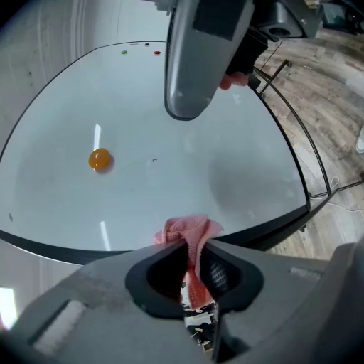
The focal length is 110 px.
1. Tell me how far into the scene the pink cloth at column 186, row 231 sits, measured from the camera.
Estimated at 10.8 centimeters.
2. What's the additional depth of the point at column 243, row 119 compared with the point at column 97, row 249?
It's 12.3 centimeters deeper.
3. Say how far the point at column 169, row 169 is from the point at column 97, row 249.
Just about 13.2 centimeters.
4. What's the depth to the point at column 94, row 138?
Maybe 13.4 centimeters.
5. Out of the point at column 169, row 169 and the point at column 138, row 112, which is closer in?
The point at column 169, row 169 is the nearer one.
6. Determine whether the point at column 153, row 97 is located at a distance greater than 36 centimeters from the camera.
No.
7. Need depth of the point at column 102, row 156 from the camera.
The camera is 12.2 centimeters from the point at column 102, row 156.
